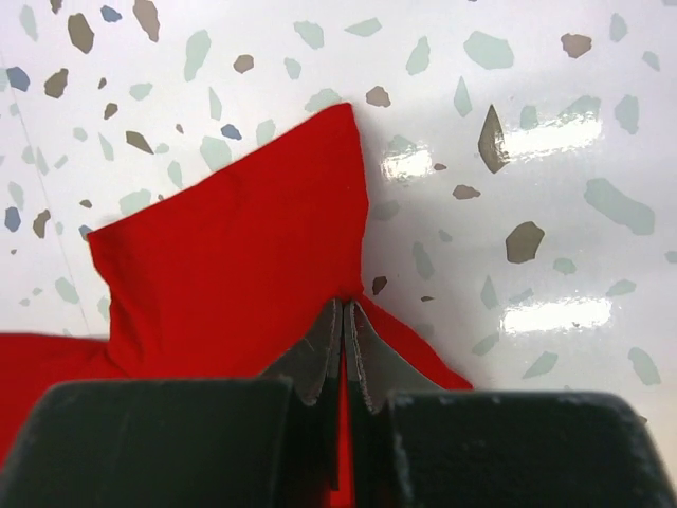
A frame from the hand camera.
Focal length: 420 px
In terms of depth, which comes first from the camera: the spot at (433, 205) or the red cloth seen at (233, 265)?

the spot at (433, 205)

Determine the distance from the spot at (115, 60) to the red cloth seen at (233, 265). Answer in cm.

11.8cm

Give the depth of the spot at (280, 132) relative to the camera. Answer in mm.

195mm

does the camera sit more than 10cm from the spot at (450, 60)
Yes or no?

yes

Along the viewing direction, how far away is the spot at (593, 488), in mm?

29mm

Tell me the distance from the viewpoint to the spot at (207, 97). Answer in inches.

7.9in

